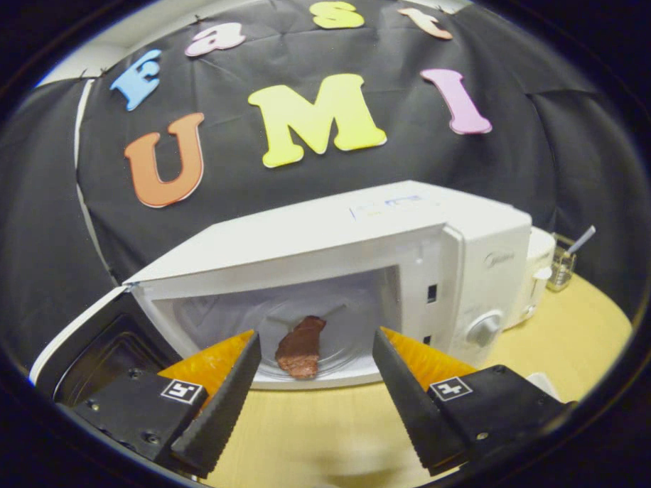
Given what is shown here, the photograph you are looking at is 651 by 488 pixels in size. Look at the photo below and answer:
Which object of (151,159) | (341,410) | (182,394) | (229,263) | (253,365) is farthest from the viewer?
(151,159)

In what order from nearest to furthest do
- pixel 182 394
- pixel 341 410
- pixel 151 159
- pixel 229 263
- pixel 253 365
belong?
pixel 182 394 < pixel 253 365 < pixel 229 263 < pixel 341 410 < pixel 151 159

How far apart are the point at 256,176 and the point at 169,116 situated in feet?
1.40

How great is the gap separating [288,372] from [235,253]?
215mm

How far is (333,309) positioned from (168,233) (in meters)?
0.60

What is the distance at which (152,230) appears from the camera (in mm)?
606

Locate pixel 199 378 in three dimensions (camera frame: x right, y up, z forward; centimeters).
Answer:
(-5.7, -7.2, 7.6)

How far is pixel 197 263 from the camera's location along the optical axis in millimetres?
203

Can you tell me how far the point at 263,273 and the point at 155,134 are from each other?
0.76 m

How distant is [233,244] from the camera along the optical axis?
9.60 inches

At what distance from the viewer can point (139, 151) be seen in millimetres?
524

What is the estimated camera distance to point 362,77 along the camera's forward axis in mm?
527

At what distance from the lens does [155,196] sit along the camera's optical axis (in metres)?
0.58

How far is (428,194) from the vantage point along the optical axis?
29.2cm

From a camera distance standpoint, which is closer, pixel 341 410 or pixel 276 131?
pixel 341 410

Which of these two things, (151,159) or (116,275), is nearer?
(151,159)

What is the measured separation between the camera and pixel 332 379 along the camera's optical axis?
25.4 centimetres

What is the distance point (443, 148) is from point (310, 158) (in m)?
0.42

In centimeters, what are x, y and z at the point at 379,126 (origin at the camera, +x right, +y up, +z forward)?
(16.9, 39.4, 58.1)

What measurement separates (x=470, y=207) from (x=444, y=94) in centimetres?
64.9

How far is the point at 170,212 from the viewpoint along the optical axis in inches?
23.51

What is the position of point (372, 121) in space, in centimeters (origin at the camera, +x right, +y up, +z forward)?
(14.6, 41.2, 57.7)
